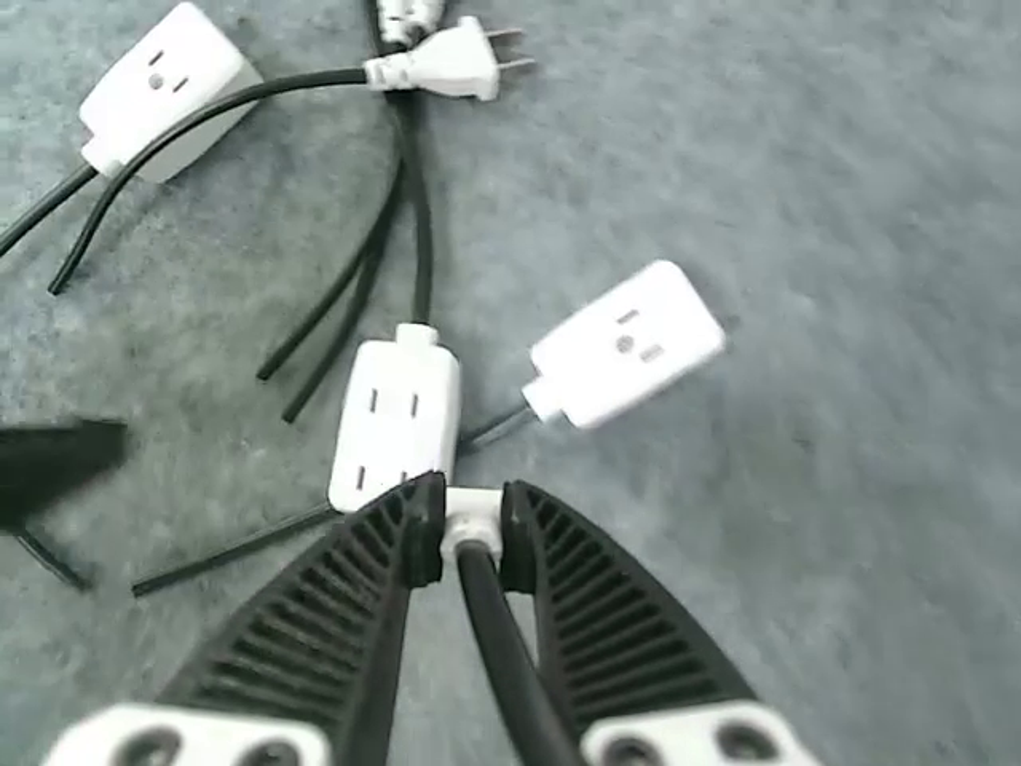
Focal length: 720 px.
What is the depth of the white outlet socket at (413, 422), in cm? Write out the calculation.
Physical size ≈ 3.3 cm
Opposite edges: (342, 411), (457, 430)
Size in pixels = √((457 − 342)² + (430 − 411)²) = 117 px
Depth = focal length × physical size / size in pixels = 720 × 3.3 / 117 = 20.3 cm
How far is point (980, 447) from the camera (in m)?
0.217
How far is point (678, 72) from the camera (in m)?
0.244
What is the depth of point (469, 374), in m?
0.231
